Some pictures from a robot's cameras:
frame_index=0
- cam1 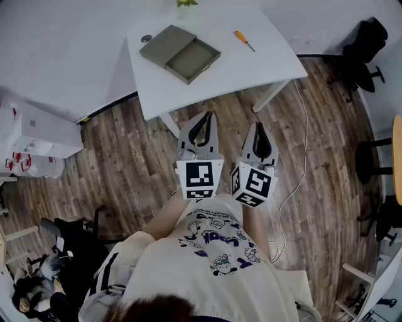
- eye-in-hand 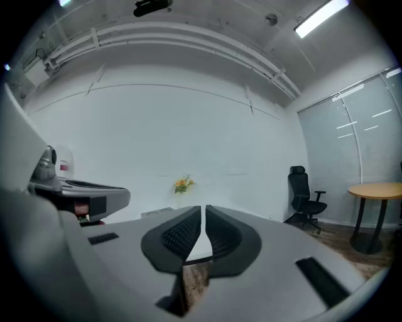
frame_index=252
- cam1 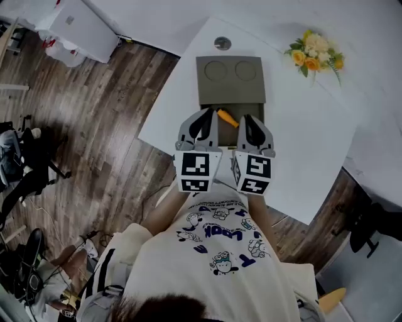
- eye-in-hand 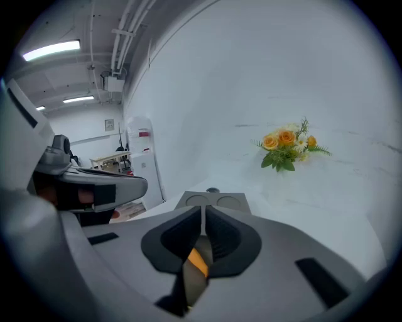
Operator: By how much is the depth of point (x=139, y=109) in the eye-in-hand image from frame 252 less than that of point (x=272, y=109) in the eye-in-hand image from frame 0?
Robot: 0.269 meters.
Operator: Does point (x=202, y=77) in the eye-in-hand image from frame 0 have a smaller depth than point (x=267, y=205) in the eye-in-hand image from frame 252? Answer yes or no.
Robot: No.
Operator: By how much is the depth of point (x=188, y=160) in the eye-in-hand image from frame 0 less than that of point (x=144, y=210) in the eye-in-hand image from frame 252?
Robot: 0.572 meters.
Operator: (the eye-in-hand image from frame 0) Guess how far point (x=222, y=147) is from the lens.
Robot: Around 1.068 meters.
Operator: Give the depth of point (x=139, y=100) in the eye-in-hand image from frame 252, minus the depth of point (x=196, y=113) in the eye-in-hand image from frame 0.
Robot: 0.283 meters.
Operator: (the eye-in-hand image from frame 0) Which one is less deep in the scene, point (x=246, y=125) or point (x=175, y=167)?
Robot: Point (x=175, y=167).
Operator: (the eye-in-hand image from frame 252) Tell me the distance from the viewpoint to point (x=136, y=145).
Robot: Around 1.008 meters.
